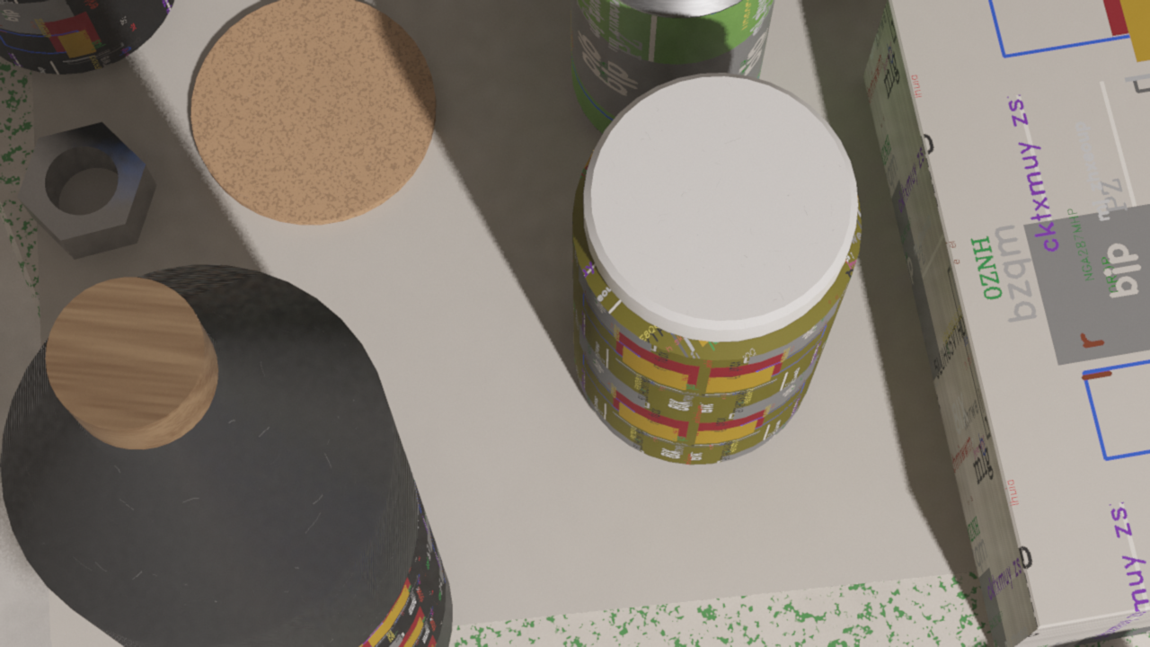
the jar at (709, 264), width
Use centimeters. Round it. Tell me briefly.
It's about 8 cm across.
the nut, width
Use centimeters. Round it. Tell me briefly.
The nut: about 5 cm.
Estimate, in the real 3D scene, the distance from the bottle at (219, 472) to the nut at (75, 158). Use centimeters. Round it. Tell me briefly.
approx 33 cm
